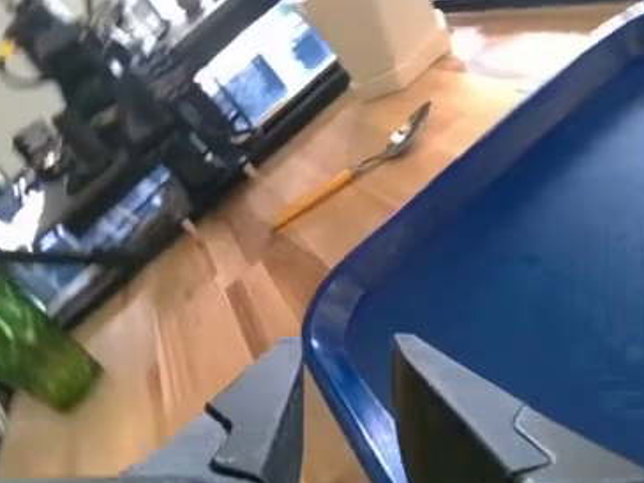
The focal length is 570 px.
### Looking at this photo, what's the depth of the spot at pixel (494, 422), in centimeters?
Estimated at 7.1 cm.

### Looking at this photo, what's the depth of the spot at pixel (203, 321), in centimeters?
Estimated at 52.9 cm.

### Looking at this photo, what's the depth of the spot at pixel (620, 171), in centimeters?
Estimated at 33.9 cm.

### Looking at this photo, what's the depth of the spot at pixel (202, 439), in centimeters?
Estimated at 6.4 cm.

